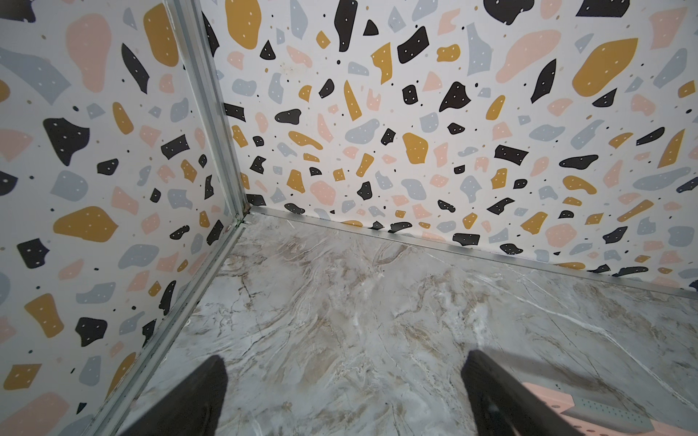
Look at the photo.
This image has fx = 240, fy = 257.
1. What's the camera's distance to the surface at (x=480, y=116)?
38.6 cm
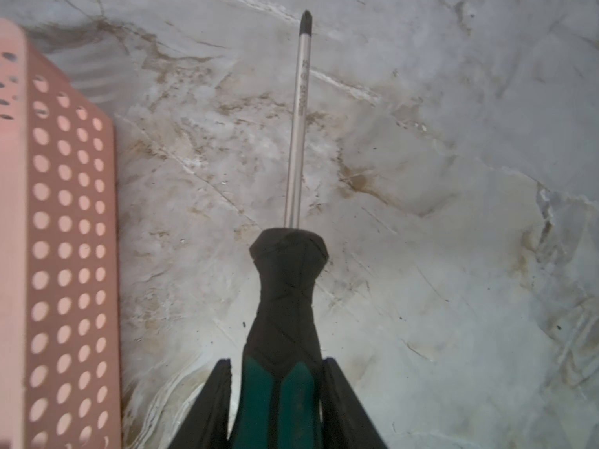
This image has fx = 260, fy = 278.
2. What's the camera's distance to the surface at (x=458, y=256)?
20.0 cm
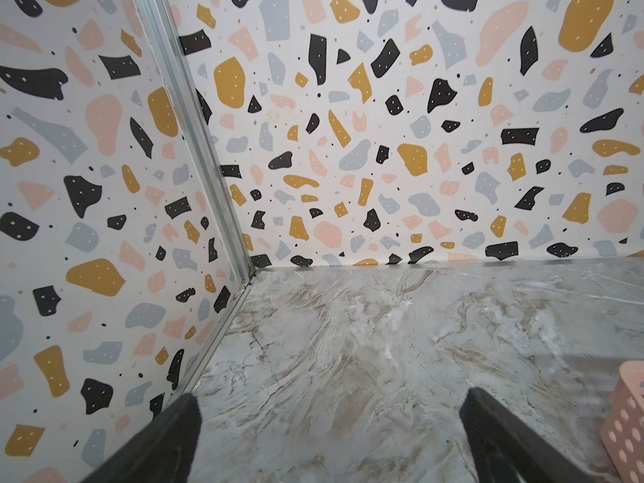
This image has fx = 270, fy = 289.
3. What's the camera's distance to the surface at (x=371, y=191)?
49.2 cm
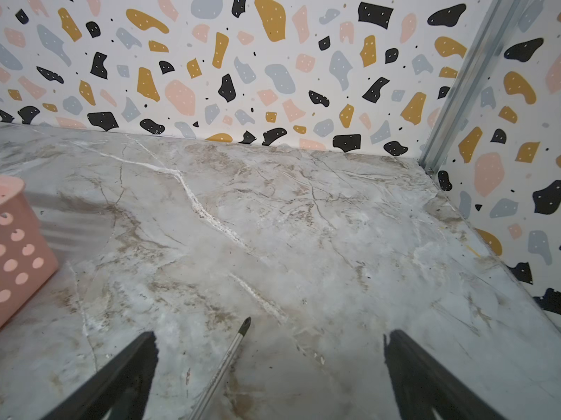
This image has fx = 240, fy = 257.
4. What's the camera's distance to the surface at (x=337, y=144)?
48.7 cm
